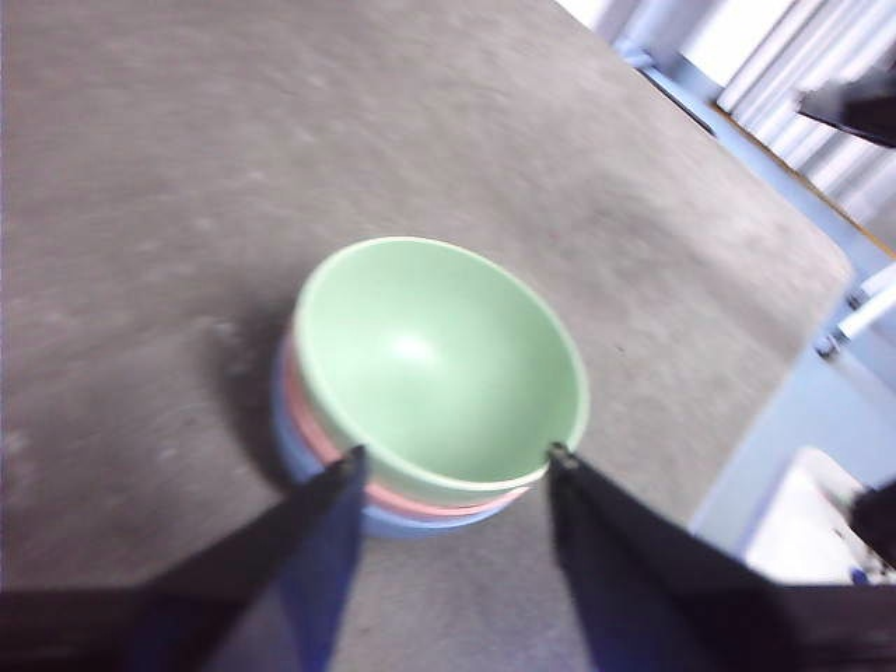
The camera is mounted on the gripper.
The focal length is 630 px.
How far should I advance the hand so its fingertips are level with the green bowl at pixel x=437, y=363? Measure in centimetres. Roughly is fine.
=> About 26 cm, forward only.
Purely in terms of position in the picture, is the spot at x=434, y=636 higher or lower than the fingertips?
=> In the picture, the spot at x=434, y=636 appears lower than the fingertips.
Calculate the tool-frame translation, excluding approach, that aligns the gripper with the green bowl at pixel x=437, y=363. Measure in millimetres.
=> It's 14 mm left and 86 mm down in the gripper's frame.
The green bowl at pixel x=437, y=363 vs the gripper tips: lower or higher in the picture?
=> In the picture, the green bowl at pixel x=437, y=363 appears higher than the gripper tips.
